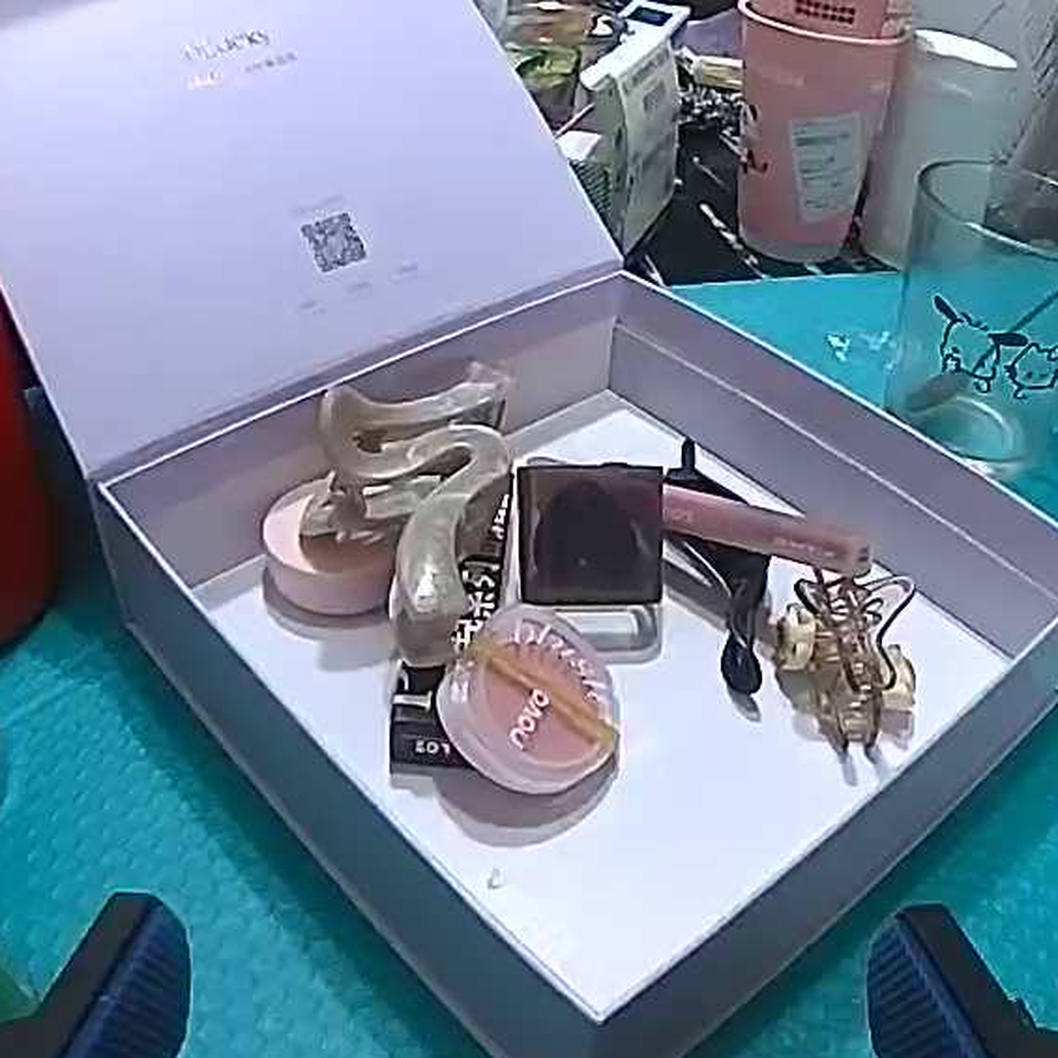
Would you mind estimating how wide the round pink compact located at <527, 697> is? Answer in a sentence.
The round pink compact located at <527, 697> measures 50 mm across.
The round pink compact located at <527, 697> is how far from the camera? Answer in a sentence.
From the lens, the round pink compact located at <527, 697> is about 315 mm away.
